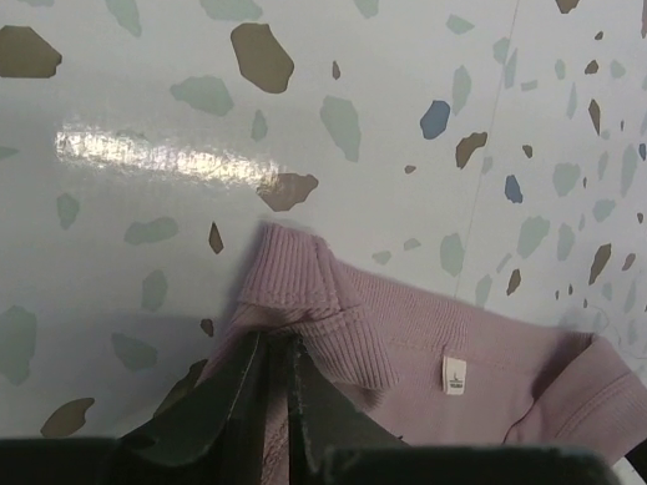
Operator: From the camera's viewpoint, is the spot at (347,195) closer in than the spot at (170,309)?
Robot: Nope
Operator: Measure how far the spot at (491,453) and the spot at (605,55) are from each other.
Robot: 25.2 cm
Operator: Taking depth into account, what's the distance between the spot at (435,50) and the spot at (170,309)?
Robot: 12.5 cm
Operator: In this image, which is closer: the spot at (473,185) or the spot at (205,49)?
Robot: The spot at (205,49)
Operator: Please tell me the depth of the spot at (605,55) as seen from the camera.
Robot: 23.1 cm
